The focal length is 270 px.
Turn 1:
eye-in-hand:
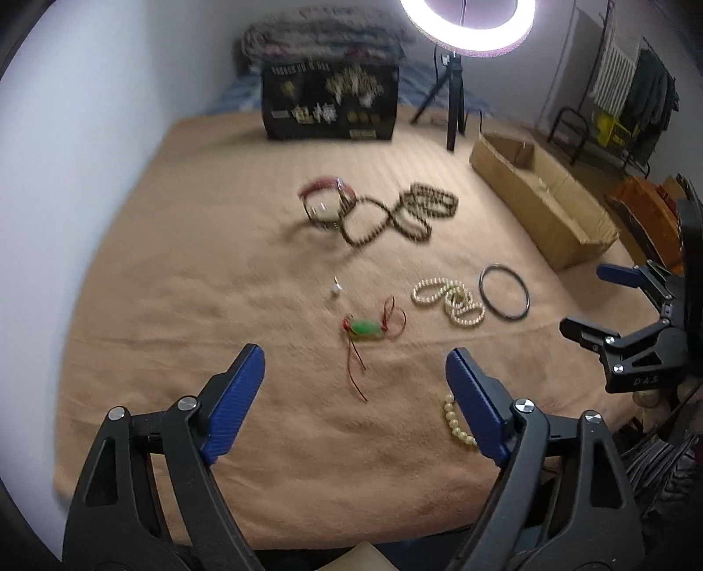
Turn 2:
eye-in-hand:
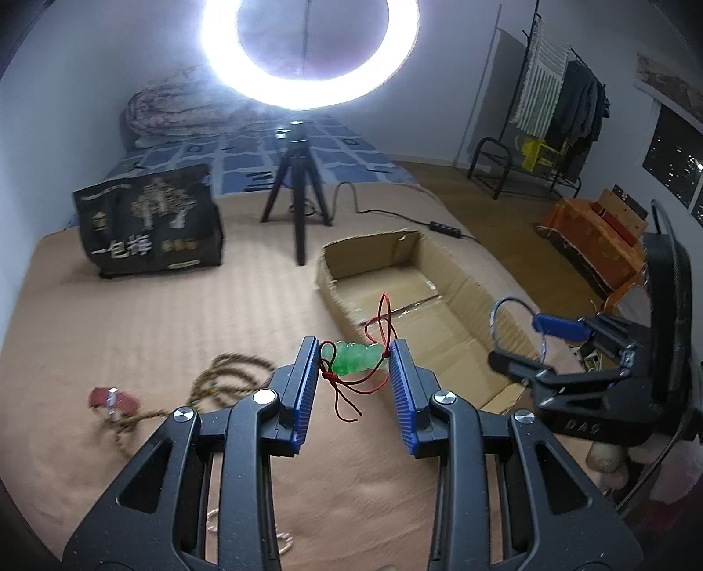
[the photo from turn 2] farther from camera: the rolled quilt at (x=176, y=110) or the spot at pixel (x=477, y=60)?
the spot at pixel (x=477, y=60)
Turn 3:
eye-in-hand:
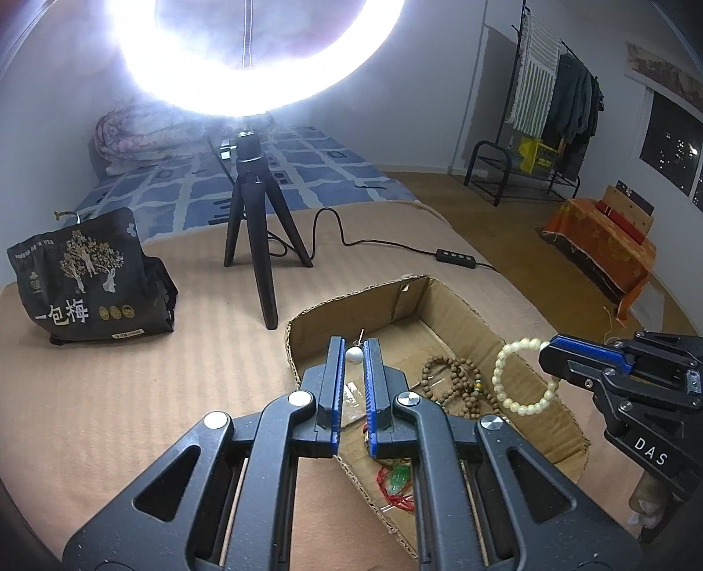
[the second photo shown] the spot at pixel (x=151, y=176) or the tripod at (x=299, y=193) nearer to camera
the spot at pixel (x=151, y=176)
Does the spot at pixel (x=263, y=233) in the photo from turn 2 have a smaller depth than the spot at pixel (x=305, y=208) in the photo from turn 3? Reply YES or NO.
YES
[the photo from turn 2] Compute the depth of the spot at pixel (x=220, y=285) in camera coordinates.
33 cm
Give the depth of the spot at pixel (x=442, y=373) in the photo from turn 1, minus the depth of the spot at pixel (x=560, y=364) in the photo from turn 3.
10 cm
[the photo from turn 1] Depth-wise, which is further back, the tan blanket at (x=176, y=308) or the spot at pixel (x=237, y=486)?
the tan blanket at (x=176, y=308)
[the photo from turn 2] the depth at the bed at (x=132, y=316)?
27 cm
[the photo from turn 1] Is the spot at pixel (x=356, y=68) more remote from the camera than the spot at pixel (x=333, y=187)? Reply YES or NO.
YES
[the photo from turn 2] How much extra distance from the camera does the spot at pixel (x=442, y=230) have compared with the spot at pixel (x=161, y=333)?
26 cm
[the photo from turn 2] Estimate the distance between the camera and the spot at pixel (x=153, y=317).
27 cm
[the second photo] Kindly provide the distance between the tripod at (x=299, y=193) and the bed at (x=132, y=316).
29 cm
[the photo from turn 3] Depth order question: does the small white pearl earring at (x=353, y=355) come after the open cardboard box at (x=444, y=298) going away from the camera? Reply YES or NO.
NO
